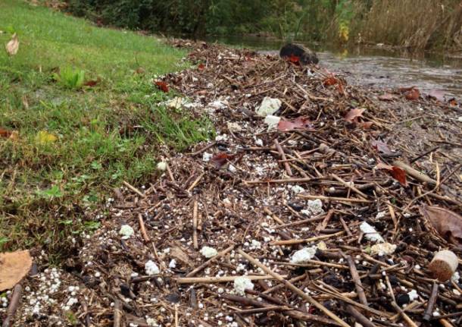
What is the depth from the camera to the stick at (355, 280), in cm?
155.7
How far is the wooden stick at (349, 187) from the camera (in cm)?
203.7
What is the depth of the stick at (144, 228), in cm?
184.8
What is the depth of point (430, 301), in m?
1.478
